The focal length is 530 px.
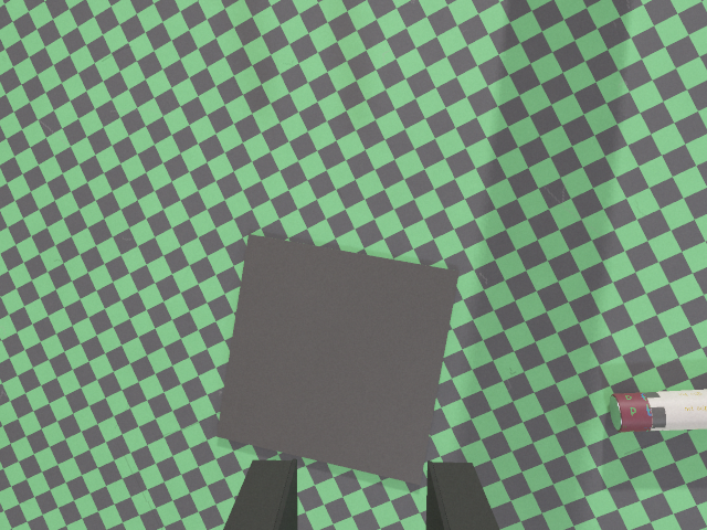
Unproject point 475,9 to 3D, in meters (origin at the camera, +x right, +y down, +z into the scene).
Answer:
(0.049, -0.104, 0.216)

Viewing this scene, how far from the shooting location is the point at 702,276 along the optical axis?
0.206 metres

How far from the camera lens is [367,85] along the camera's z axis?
224mm

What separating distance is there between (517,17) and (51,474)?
29.1 centimetres

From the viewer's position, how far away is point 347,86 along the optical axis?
0.225m

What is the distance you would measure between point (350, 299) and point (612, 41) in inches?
5.73

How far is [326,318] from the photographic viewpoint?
8.95 inches

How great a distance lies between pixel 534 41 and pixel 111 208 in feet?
0.643

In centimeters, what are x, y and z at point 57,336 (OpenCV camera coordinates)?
(-13.8, 3.3, 25.0)

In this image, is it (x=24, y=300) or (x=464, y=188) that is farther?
(x=24, y=300)

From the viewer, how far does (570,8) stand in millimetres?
210

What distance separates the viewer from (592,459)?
0.215 metres

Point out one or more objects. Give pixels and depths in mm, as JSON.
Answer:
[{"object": "tile", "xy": [337, 356], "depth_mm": 227}, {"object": "battery", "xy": [660, 411], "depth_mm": 197}]

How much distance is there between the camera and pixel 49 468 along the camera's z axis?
25.3cm

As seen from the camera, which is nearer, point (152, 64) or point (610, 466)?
point (610, 466)

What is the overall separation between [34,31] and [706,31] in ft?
0.937

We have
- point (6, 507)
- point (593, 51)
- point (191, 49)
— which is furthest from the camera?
point (6, 507)

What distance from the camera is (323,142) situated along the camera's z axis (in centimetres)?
22.7
